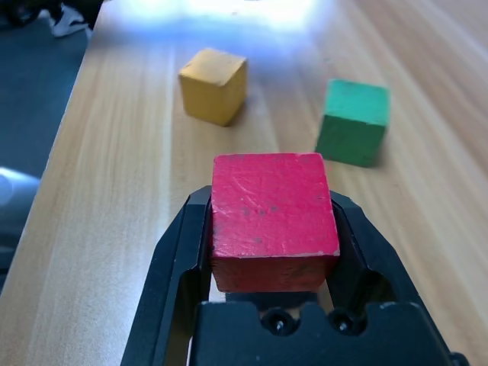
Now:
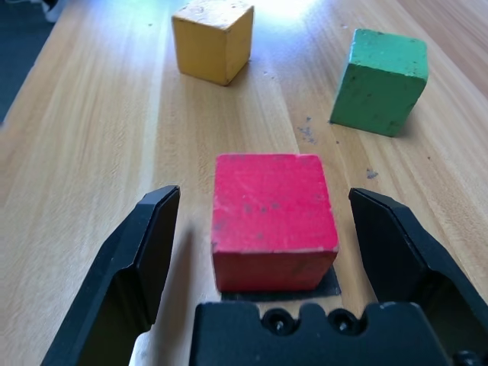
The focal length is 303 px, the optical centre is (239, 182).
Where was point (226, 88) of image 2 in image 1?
[225, 128]
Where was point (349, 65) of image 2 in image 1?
[325, 115]
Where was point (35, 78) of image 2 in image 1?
[66, 126]
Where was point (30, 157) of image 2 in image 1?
[70, 198]
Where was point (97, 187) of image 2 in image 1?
[126, 222]
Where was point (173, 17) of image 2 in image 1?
[179, 75]
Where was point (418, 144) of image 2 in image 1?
[387, 173]
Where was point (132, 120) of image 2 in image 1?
[149, 161]
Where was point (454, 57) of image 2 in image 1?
[424, 88]
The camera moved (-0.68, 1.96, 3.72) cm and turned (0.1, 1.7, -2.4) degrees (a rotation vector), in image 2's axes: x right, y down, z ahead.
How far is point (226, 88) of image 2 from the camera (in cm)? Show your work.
Match in image 1: (225, 128)
Lens distortion: small
Corrected for the turn = (225, 128) rotated by (-0.1, -1.7, 2.4) degrees = (218, 128)
Disparity in y = 128 - 88 = 40 px
Pixels from centre = 128 - 182 = -54 px
Depth = (focal length * move down - pixels from centre * move ahead) / disparity = (303 * 1.96 - (-54) * 3.72) / 40 = (593.88 - (-200.88)) / 40 = 794.76 / 40 = 19.9 cm
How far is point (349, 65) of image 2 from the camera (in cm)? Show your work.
Match in image 1: (325, 115)
Lens distortion: small
Corrected for the turn = (325, 115) rotated by (-0.1, -1.7, 2.4) degrees = (318, 120)
Disparity in y = 120 - 65 = 55 px
Pixels from centre = 120 - 182 = -62 px
Depth = (focal length * move down - pixels from centre * move ahead) / disparity = (303 * 1.96 - (-62) * 3.72) / 55 = (593.88 - (-230.64)) / 55 = 824.52 / 55 = 15.0 cm
